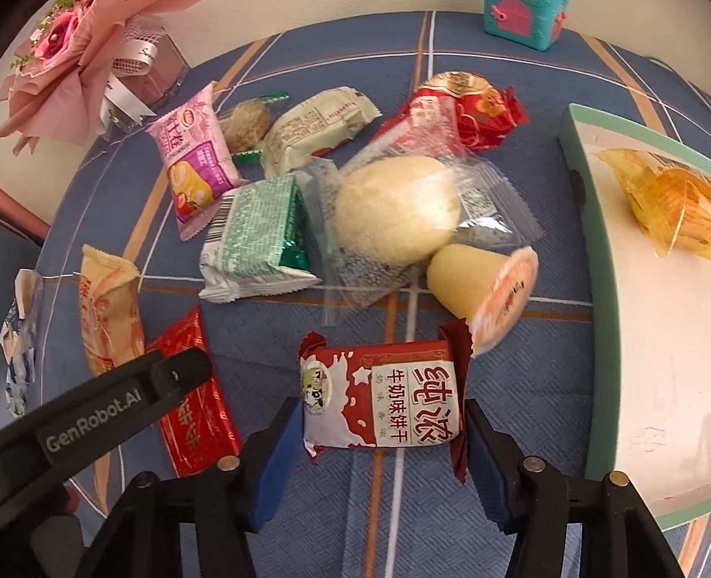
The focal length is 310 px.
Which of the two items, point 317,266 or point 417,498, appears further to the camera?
point 317,266

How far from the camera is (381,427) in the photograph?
101mm

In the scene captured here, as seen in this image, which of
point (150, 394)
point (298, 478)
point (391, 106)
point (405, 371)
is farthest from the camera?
point (391, 106)

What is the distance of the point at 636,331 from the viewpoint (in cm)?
10.4

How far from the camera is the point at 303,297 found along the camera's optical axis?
154mm

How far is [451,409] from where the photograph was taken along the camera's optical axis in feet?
0.312

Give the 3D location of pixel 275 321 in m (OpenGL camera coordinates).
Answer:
(-0.041, -0.016, -0.154)

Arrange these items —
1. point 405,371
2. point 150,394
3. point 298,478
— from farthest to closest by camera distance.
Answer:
1. point 298,478
2. point 405,371
3. point 150,394

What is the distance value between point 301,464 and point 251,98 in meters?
0.295

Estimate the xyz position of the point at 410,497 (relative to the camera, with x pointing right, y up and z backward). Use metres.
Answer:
(0.023, -0.090, -0.110)

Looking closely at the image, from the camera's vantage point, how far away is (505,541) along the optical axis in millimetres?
90

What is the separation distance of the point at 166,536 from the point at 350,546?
93 mm

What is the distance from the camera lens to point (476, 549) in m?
0.092

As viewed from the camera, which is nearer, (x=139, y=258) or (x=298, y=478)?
(x=298, y=478)

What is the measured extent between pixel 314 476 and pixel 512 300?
116mm

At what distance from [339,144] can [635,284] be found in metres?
0.192

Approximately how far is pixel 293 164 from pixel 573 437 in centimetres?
21.3

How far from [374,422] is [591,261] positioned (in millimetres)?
126

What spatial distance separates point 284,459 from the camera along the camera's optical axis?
8.2 cm

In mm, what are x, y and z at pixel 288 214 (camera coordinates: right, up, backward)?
(-33, 37, -146)

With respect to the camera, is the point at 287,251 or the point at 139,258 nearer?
the point at 287,251

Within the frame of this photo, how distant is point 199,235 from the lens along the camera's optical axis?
0.191 meters

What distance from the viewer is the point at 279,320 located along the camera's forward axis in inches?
6.04
